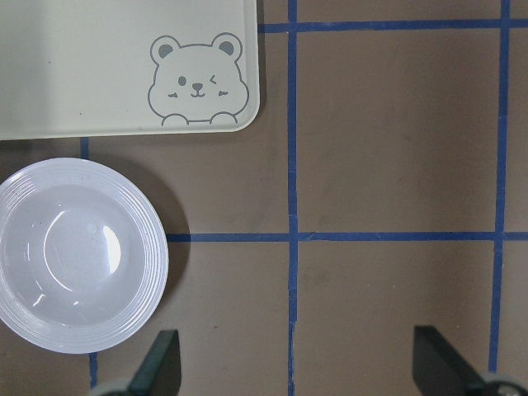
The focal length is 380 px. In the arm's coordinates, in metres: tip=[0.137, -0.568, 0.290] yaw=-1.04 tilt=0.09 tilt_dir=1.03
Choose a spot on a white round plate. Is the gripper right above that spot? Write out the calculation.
White round plate: at (85, 255)
Going straight down, the gripper lands at: (287, 243)
Error right in the image ≈ -0.241 m
Error up in the image ≈ -0.011 m
Image right, in the arm's axes = (cos(yaw), sin(yaw)) = (cos(-1.04), sin(-1.04)) = (0.506, -0.862)
Image up, in the arm's axes = (-sin(yaw), cos(yaw)) = (0.862, 0.506)
Move = error right × image right + error up × image up = -0.241 × (0.506, -0.862) + (-0.011) × (0.862, 0.506) = (-0.131, 0.202) m
Target = tip + move = (0.137, -0.568) + (-0.131, 0.202) = (0.006, -0.366) m
Length of the move = √((-0.131)² + 0.202²) = 0.241 m
Lined up (within 0.02 m)? 0.241 ≥ 0.02, so no
